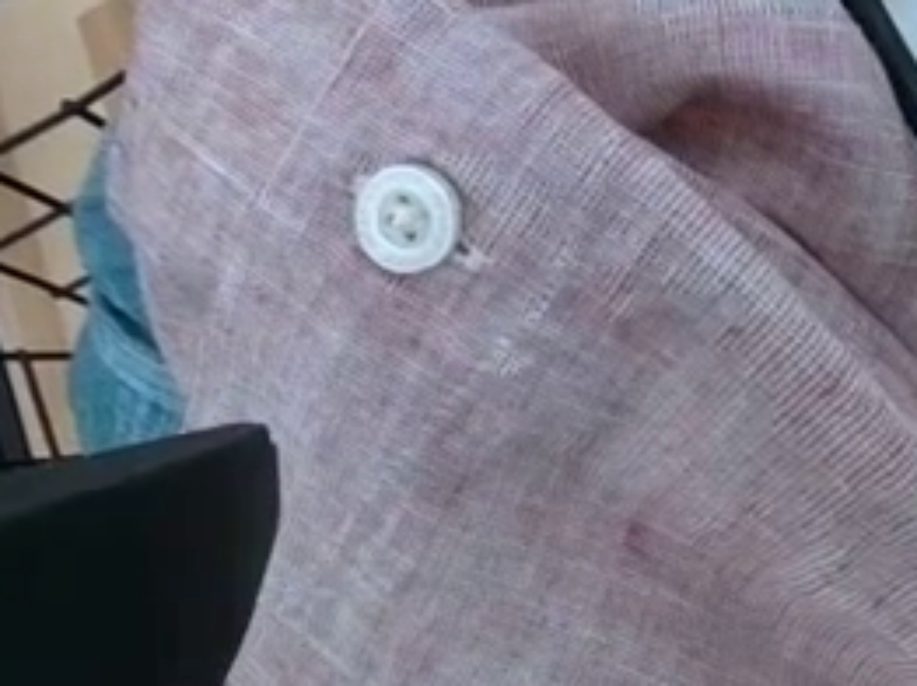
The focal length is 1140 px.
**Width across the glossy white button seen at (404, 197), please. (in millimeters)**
Approximately 13 millimeters.

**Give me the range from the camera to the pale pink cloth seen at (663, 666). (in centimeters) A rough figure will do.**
It's about 15 centimeters away.

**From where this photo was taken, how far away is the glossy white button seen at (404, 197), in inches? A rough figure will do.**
The camera is 5 inches from the glossy white button seen at (404, 197).

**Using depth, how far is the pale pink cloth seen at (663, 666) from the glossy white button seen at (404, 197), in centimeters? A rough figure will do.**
7 centimeters or so.

